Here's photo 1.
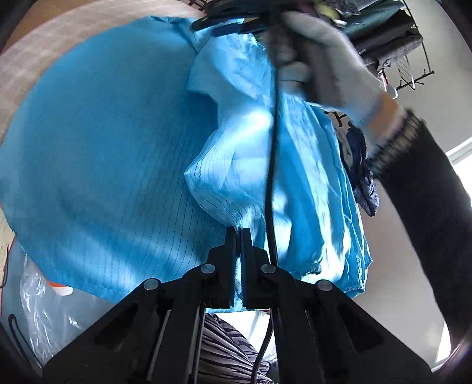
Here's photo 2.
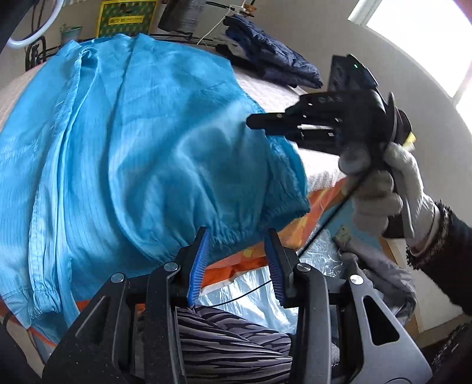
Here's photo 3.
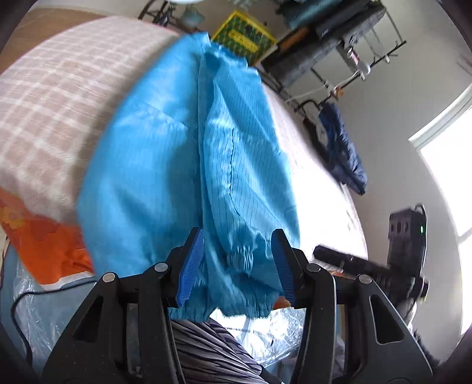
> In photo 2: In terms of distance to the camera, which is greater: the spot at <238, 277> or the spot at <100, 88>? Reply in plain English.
Between the spot at <100, 88> and the spot at <238, 277>, the one that lies farther from the camera is the spot at <238, 277>.
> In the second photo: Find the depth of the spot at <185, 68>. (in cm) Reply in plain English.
The range from the camera to the spot at <185, 68> is 28.2 centimeters.
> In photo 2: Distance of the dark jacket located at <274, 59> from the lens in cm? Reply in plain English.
Relative to the camera, the dark jacket located at <274, 59> sits at a depth of 38.0 centimeters.
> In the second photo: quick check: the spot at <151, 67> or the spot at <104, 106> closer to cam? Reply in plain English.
Looking at the spot at <151, 67> and the spot at <104, 106>, what sits nearer the lens is the spot at <104, 106>.
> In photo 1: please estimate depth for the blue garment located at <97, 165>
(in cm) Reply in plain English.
The blue garment located at <97, 165> appears at a camera distance of 9.0 centimeters.
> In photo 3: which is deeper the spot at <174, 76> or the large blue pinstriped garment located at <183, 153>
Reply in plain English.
For the spot at <174, 76> versus the large blue pinstriped garment located at <183, 153>, the deeper object is the spot at <174, 76>.
